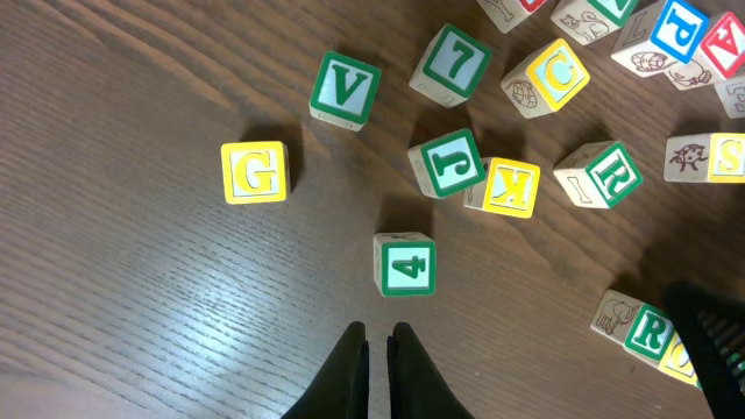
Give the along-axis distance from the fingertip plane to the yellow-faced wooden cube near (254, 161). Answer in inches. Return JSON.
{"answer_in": 4.3}
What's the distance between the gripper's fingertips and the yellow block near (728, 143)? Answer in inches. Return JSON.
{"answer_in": 10.4}
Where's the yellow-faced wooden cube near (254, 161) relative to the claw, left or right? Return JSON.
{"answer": "left"}
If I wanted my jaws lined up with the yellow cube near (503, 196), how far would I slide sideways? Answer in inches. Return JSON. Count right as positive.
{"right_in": 2.8}
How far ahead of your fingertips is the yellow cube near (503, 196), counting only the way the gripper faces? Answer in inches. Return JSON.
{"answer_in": 4.8}
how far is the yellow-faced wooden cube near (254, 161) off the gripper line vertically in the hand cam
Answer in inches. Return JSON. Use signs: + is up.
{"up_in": 0.4}
